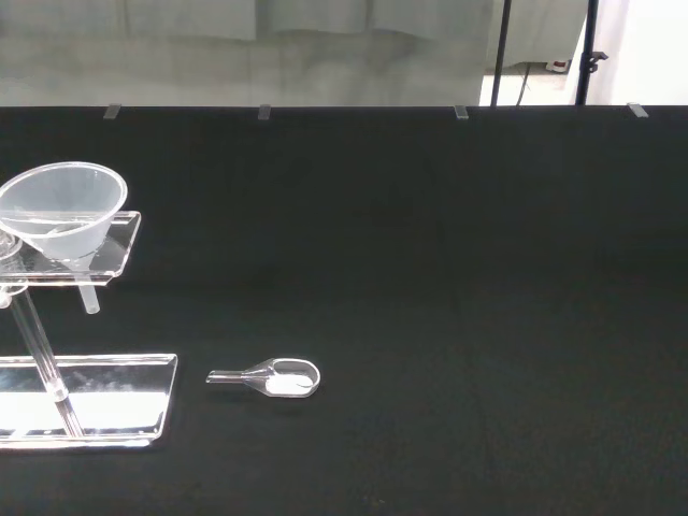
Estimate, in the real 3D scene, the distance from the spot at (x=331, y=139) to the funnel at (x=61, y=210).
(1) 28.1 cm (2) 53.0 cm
2

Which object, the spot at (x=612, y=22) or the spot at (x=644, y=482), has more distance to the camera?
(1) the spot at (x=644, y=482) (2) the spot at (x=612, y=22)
2

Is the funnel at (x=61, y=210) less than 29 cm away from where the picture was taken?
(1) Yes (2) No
2

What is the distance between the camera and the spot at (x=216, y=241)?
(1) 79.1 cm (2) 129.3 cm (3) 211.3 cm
1

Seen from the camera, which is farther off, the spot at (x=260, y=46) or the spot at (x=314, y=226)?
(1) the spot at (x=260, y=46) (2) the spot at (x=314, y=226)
1

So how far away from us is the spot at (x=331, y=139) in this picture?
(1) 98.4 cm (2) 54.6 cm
1

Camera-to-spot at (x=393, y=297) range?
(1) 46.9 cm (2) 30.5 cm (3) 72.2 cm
3

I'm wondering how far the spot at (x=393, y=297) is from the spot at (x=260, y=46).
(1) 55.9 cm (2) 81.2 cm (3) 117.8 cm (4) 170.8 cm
2

